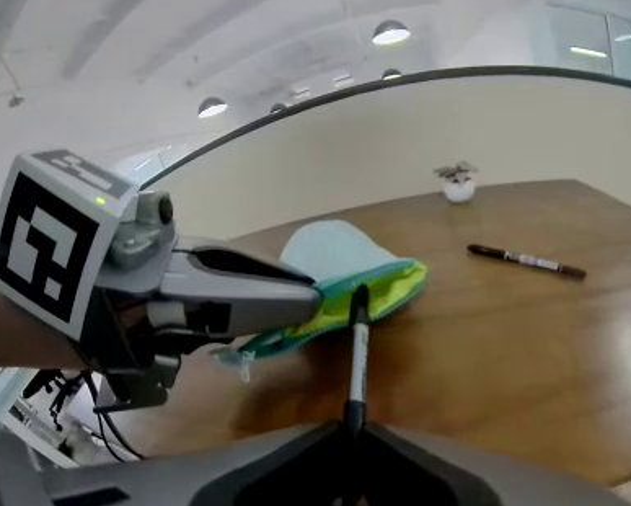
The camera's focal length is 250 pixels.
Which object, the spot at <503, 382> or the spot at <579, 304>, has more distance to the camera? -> the spot at <579, 304>
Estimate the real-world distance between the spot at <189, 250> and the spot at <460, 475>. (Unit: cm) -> 18.5 cm
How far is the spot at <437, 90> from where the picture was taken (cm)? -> 46.5 cm
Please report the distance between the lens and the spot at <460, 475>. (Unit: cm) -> 4.5 cm
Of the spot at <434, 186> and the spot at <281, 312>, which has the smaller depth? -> the spot at <281, 312>
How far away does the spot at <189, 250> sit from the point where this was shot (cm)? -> 16.4 cm
